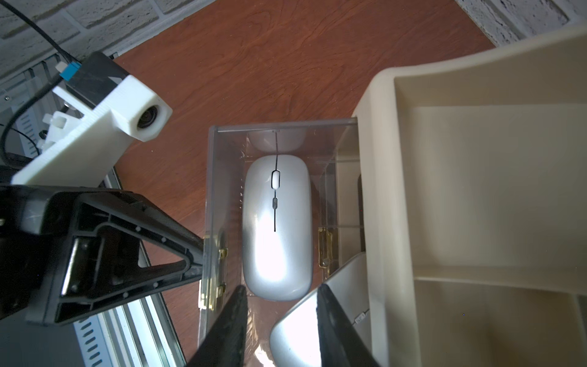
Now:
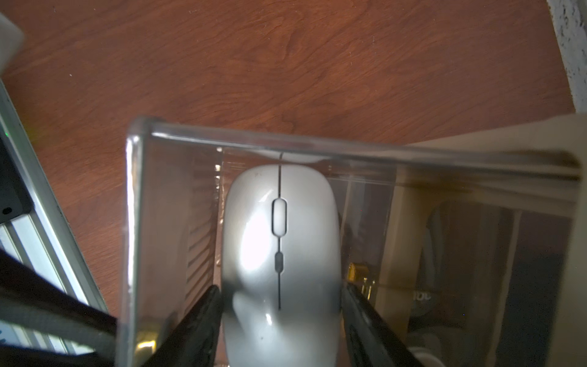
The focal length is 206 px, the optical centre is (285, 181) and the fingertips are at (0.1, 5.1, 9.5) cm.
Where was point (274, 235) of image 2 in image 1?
[272, 188]
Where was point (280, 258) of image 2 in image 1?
[276, 201]
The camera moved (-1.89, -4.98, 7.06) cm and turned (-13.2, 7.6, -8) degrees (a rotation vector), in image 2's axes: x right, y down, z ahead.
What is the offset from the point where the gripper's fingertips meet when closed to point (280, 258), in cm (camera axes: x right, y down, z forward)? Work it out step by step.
Same point in image 1: (276, 201)
Lens distortion: small
With the camera's turn undone = (276, 201) rotated by (13.2, -7.6, 8) degrees = (249, 150)
Shift in y = 150 − 258 = -108 px
Pixels from centre = 150 − 181 = -31 px
Depth = (focal length × move down − pixels from centre × move ahead) / shift = (206 × (-4.98) − (-31) × 7.06) / (-108) = (-1025.88 − (-218.86)) / (-108) = -807.02 / (-108) = 7.5 cm
Right of the camera ≈ -0.2 cm
Down from the camera ≈ 2.6 cm
Offset = (right, down, depth) − fingertips = (-0.2, 2.6, 7.5) − (0.1, 5.1, 9.5) = (-0.3, -2.5, -2.0) cm
Between the fingers? no
